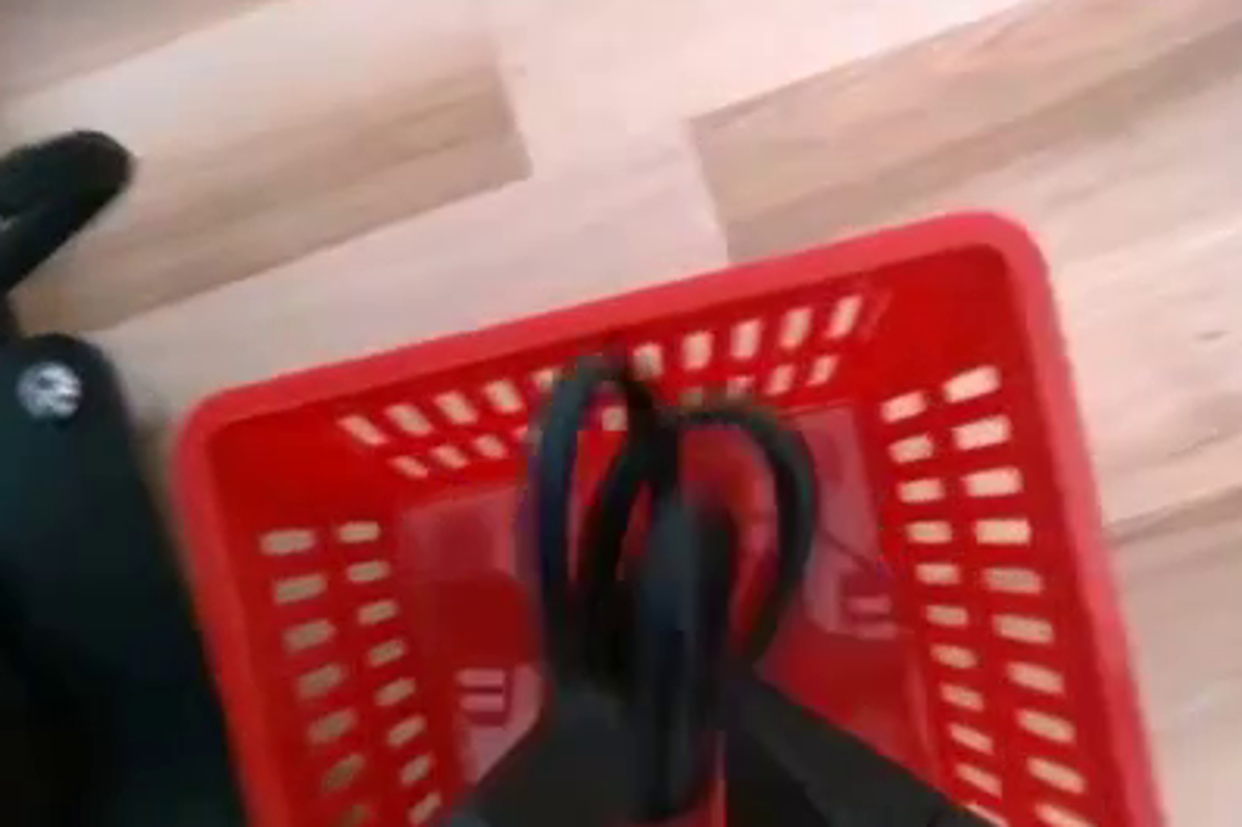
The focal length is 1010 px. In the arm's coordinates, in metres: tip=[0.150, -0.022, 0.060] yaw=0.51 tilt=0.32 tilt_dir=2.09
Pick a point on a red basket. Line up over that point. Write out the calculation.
Red basket: pixel (363, 610)
Where the gripper would land: (679, 728)
Gap right in the image ≈ -0.048 m
Gap up in the image ≈ 0.008 m
Image right, in the arm's axes = (cos(yaw), sin(yaw)) = (cos(0.51), sin(0.51)) = (0.873, 0.488)
Image up, in the arm's axes = (-sin(yaw), cos(yaw)) = (-0.488, 0.873)
Move = gap right × image right + gap up × image up = -0.048 × (0.873, 0.488) + 0.008 × (-0.488, 0.873) = (-0.046, -0.016) m
Target = tip + move = (0.150, -0.022) + (-0.046, -0.016) = (0.104, -0.038) m
Distance to move = √((-0.046)² + (-0.016)²) = 0.049 m
Lined up to begin with (within 0.02 m)? 0.049 ≥ 0.02, so no
